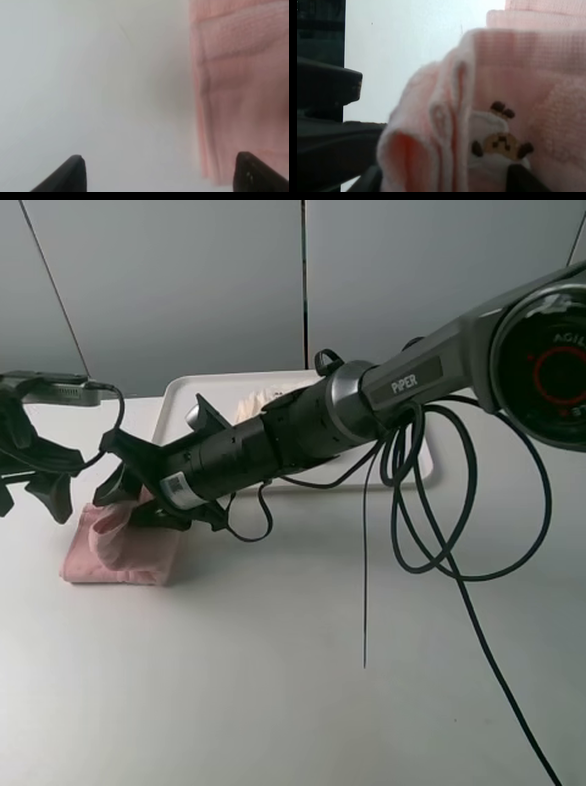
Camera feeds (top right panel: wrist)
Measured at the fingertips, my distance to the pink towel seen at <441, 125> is 28 millimeters.
